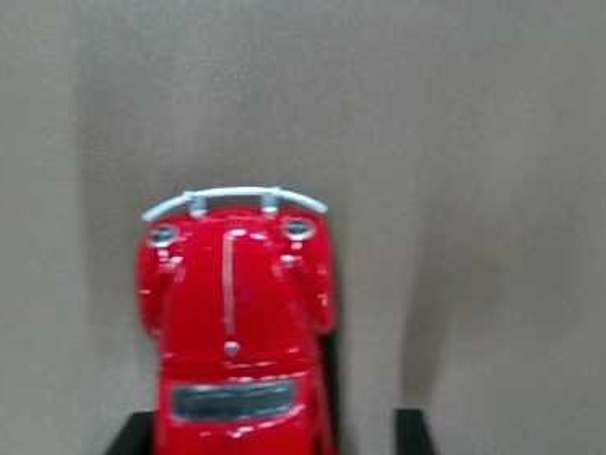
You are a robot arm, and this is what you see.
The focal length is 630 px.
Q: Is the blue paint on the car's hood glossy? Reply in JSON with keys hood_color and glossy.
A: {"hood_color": "red, not blue", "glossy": true}
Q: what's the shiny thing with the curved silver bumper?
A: It's a small toy car.
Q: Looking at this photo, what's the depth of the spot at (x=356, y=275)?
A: 15.4 centimetres.
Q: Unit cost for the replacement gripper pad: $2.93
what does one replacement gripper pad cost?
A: $2.93
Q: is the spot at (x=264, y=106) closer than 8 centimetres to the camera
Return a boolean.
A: False
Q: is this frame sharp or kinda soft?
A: It's a bit soft and blurry overall.
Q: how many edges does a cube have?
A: 12 edges
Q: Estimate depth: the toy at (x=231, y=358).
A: 13.2 centimetres.
